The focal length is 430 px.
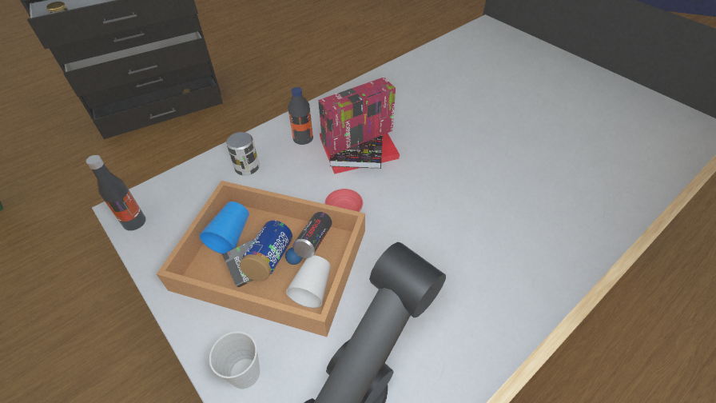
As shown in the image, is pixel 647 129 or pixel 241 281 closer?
pixel 241 281

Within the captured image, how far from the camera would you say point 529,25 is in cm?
175.4

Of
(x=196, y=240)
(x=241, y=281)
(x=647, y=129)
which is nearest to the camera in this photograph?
(x=241, y=281)

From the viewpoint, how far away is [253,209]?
3.842 ft

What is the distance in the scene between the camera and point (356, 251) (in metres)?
1.067

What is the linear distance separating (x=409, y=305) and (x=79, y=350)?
1635mm

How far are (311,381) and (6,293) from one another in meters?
1.733

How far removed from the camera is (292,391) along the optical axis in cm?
86.3

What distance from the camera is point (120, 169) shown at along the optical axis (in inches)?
92.42

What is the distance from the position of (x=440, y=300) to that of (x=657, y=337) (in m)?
1.270

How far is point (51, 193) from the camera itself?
2.233 meters

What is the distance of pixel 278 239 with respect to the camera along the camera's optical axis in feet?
3.226

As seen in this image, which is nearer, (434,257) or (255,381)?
(255,381)

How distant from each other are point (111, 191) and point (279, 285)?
0.460 meters

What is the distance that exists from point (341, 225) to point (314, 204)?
90 millimetres

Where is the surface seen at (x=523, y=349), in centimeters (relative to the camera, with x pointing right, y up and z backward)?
(35.5, -31.7, -91.5)

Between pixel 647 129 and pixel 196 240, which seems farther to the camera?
pixel 647 129

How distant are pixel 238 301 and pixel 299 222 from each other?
0.282 metres

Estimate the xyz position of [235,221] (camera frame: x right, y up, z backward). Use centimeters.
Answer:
(-30.2, -4.8, -105.2)

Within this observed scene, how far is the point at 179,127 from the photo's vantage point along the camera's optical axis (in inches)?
101.31

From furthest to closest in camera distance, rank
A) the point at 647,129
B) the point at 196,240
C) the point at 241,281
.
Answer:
1. the point at 647,129
2. the point at 196,240
3. the point at 241,281

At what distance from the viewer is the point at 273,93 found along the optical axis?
2.786m

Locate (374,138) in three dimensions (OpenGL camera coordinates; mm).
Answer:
(50, 190, -1293)
